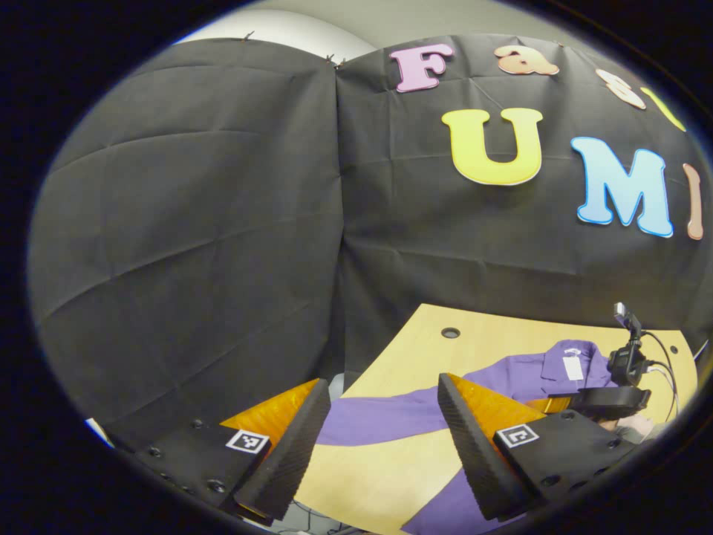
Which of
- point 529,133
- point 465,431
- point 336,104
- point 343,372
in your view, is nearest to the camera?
point 465,431

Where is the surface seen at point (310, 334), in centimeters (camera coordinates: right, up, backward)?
(-22.5, -35.4, -107.0)

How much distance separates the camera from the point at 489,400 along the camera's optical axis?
0.091 meters

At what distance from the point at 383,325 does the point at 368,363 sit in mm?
330

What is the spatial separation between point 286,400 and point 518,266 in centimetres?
81.9

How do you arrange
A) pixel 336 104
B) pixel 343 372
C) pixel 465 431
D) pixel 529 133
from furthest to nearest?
1. pixel 343 372
2. pixel 336 104
3. pixel 529 133
4. pixel 465 431

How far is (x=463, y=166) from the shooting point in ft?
2.436

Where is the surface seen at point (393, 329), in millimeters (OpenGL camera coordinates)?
(181, -355, -1145)

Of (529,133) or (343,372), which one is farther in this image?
(343,372)

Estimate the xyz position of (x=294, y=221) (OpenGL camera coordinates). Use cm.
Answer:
(-26.3, 21.7, -95.9)

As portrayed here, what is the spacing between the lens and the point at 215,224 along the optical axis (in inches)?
27.59

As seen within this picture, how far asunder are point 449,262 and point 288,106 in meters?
1.042

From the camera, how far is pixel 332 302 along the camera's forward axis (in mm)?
1193

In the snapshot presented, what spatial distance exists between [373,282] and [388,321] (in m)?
0.236

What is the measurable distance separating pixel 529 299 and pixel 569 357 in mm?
301

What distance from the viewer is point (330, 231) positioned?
1.128m

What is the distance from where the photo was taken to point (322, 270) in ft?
3.668

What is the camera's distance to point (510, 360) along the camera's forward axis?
1.615ft

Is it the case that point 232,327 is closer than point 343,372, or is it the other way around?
point 232,327

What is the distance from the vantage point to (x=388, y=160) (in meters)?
0.936

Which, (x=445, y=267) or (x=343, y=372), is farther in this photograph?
(x=343, y=372)

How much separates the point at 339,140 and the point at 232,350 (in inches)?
46.76

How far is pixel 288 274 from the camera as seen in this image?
3.163ft
